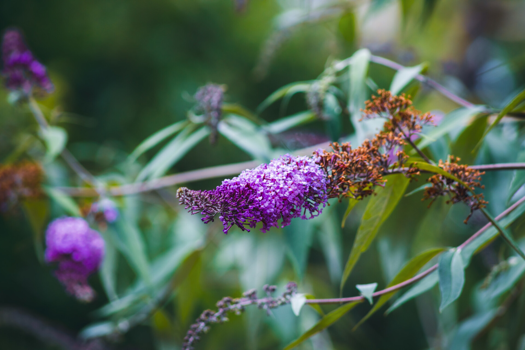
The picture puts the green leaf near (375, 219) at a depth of 277mm.
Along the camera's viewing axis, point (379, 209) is 277mm out.
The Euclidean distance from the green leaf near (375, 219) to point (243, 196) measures 100mm.
